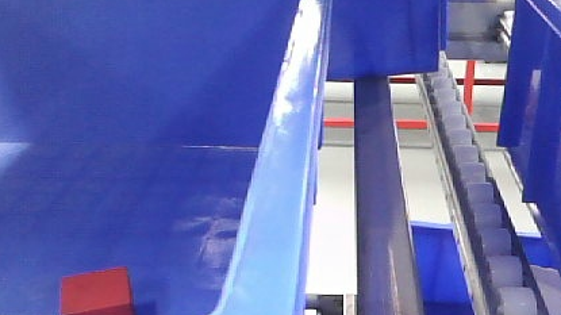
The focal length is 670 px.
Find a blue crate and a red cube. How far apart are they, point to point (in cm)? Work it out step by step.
Blue crate: pixel (277, 199), depth ≈ 20.1 cm
Red cube: pixel (95, 291), depth ≈ 36.7 cm
Difference across the image ≈ 12.7 cm
Depth difference = 36.7 - 20.1 = 16.6 cm
Total distance = sqrt(difference across the image^2 + depth difference^2) = sqrt(12.7^2 + 16.6^2) = 20.9 cm
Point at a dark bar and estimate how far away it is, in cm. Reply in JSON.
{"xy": [384, 199], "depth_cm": 52.1}
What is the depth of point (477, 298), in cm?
47.0
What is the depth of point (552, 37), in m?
0.456
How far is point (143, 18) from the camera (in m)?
0.550
